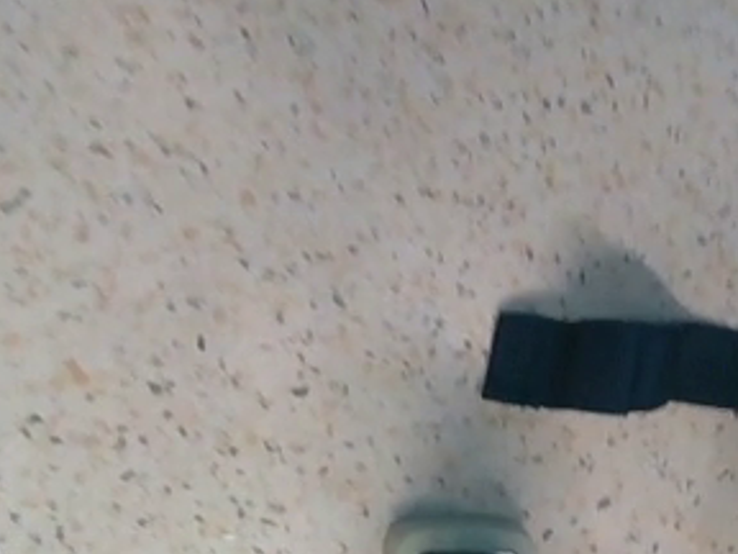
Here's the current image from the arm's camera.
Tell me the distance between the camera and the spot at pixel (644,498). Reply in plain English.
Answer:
The depth is 11.2 inches.
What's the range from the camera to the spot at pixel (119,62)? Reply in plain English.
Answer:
Roughly 10.3 inches.
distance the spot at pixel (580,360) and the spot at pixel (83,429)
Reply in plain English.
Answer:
Close to 5.1 inches.
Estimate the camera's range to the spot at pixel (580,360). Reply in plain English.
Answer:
The depth is 10.8 inches.
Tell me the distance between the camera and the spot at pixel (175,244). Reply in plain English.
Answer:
10.4 inches, roughly.
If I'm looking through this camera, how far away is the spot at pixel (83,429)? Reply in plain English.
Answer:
Looks like 10.2 inches.
